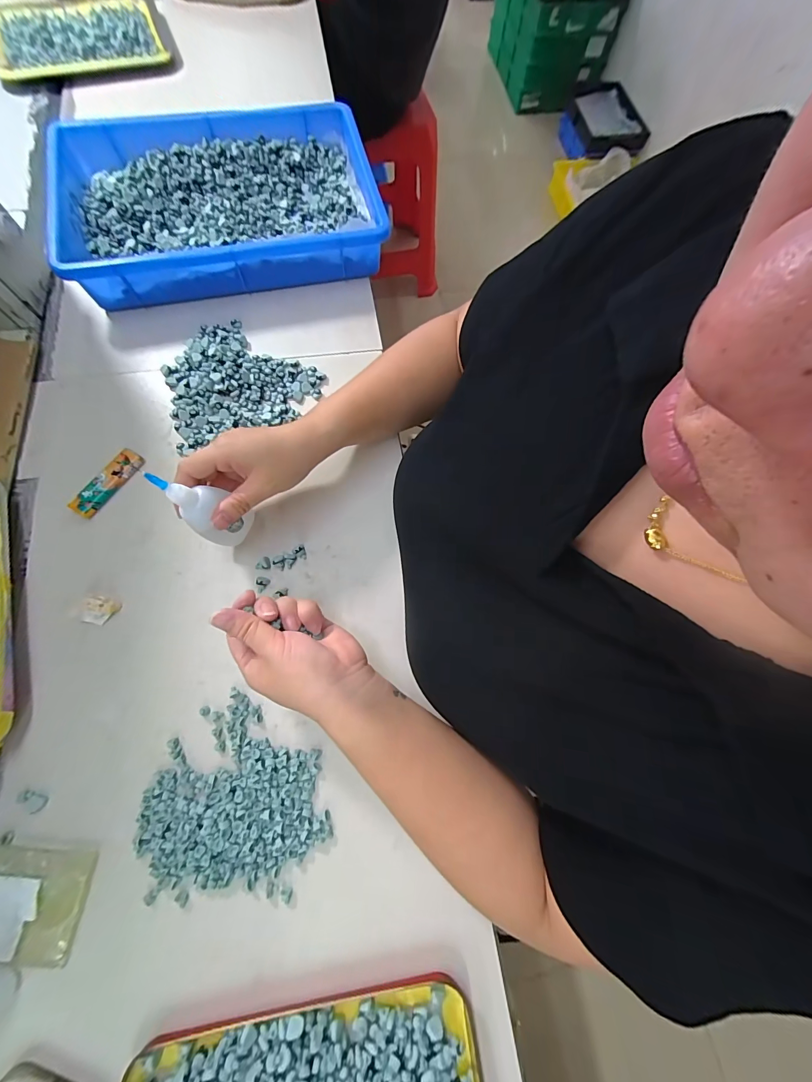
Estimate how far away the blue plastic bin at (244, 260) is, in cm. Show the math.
Edge pixels: (46, 228), (384, 204)
True span ≈ 42.4 cm
Span in the image = √((384 − 46)² + (228 − 204)²) = 339 px
Focal length ≈ 370 px
Depth = focal length × true span ÷ span in the image = 370 × 42.4 ÷ 339 = 46.3 cm
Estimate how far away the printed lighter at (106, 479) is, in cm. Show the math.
Edge pixels: (137, 453), (76, 514)
True span ≈ 8.7 cm
Span in the image = √((137 − 76)² + (514 − 453)²) = 86 px
Depth = focal length × true span ÷ span in the image = 370 × 8.7 ÷ 86 = 37.4 cm
